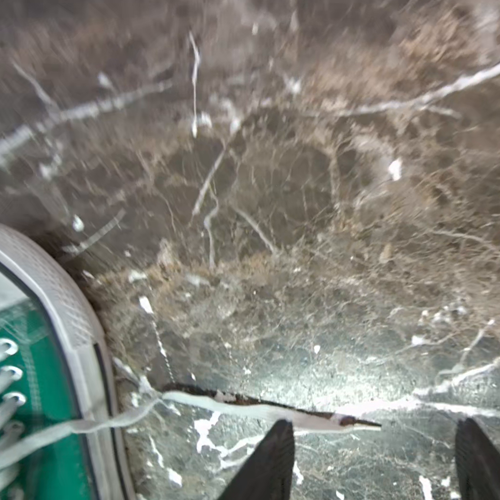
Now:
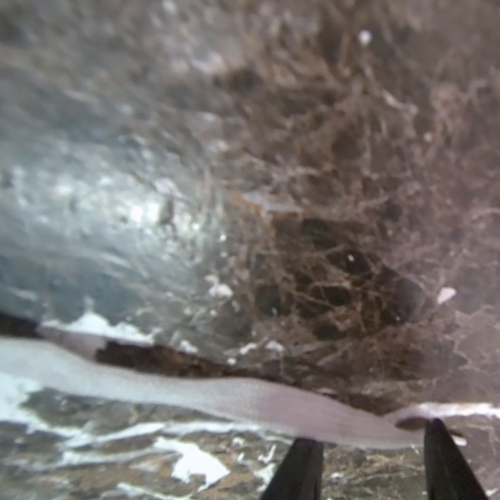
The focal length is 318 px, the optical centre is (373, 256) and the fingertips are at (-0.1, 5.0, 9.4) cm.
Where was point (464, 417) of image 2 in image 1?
[373, 412]
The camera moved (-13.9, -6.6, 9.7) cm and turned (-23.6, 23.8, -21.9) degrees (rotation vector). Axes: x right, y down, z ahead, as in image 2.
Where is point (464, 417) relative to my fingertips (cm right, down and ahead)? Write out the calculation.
Same point in image 1: (373, 412)
Lens distortion: small
Without the rotation = (373, 412) rotated by (23.6, -23.8, 21.9) degrees = (205, 243)
Parallax in x = 205 - 464 = -259 px
Pixels from centre = 205 - 373 = -168 px
Depth = (focal length * move right - pixels from centre * move ahead) / parallax = (318 * (-13.9) - (-168) * 9.7) / (-259) = (-4420.2 - (-1629.6)) / (-259) = -2790.6 / (-259) = 10.8 cm
Right of the camera ~ 3.1 cm
Down from the camera ~ 5.1 cm
Offset = (right, down, depth) - fingertips = (3.1, 5.1, 10.8) - (-0.1, 5.0, 9.4) = (3.2, 0.1, 1.4) cm
Between the fingers? maybe
